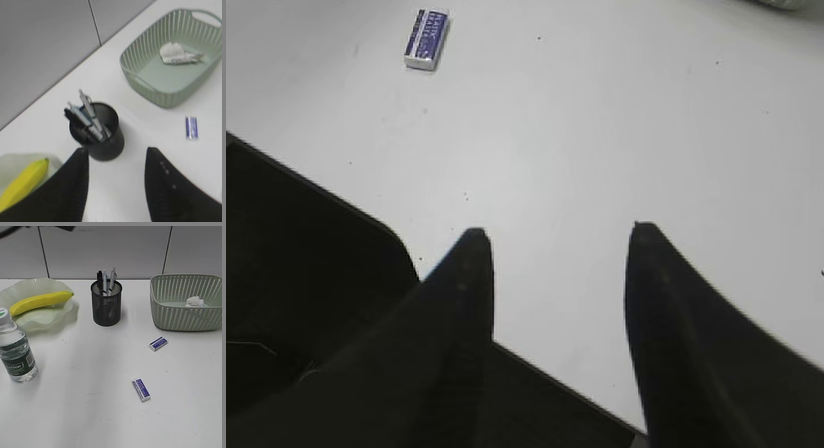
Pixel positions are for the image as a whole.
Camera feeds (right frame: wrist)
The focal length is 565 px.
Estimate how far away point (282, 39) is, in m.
0.384
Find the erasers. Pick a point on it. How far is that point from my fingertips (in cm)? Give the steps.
Where the fingertips would meet: at (563, 270), depth ≈ 12.1 cm
Erasers: at (426, 37), depth ≈ 38.5 cm
Forward = object depth − fingertip depth = 38.5 − 12.1 = 26.4 cm
Right of the fingertips ≈ -9.6 cm
Down from the fingertips ≈ -10.3 cm
Total distance = √(forward² + right² + down²) = √(26.4² + (-9.6)² + (-10.3)²) = 29.9 cm
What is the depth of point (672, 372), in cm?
8.6
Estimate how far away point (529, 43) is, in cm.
40.5
